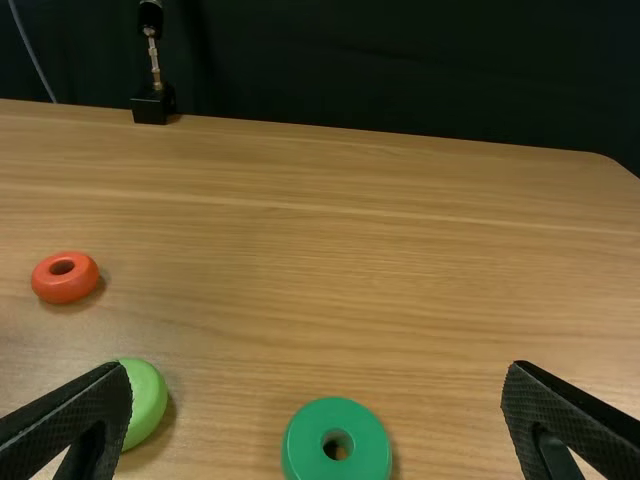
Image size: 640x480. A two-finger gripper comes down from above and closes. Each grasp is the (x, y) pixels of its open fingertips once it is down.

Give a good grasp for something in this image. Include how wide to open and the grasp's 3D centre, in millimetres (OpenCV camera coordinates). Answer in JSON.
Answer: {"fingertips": [[18, 301], [113, 268]], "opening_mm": 66, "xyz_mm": [-187, 32, 294]}

